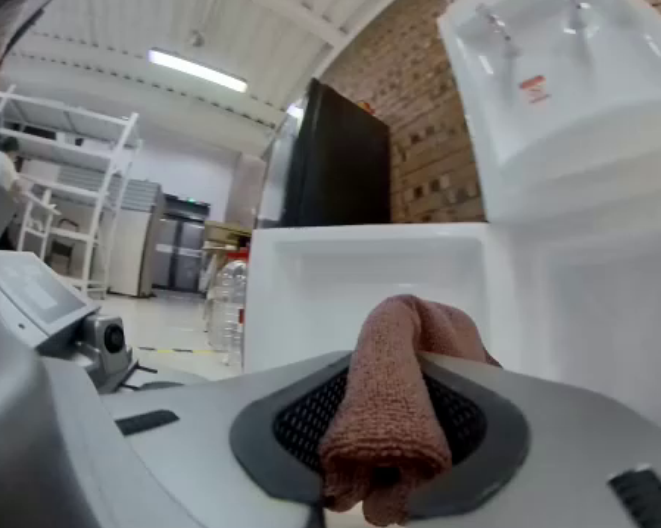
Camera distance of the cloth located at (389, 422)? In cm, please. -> 5.5
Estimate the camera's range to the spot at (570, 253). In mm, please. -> 152
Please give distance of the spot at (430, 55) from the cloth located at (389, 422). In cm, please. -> 129.2
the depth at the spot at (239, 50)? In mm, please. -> 2019
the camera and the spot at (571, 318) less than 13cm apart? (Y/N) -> N
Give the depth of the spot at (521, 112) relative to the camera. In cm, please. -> 16.6
